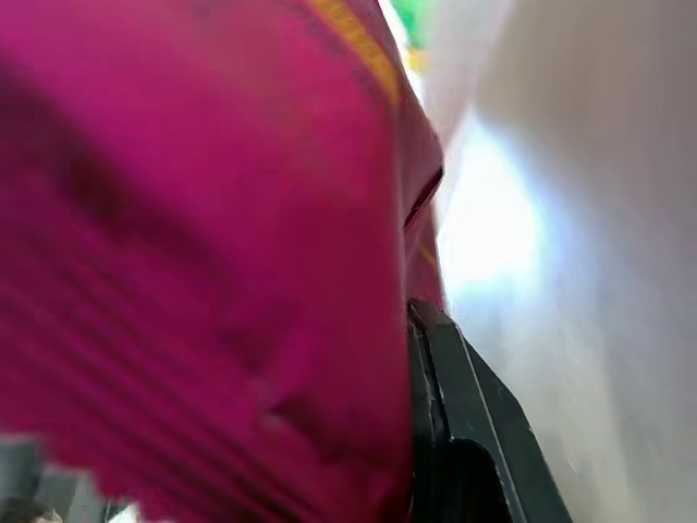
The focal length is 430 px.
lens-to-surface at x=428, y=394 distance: 0.066 meters
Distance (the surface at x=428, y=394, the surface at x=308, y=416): 0.019 meters
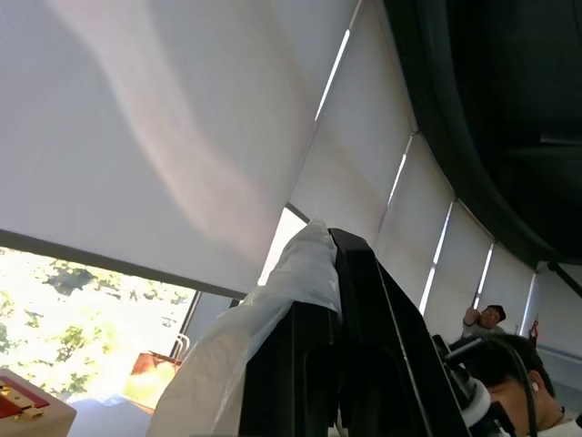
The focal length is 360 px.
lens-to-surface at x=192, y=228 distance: 1.086 meters
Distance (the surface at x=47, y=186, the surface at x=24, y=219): 0.082 meters
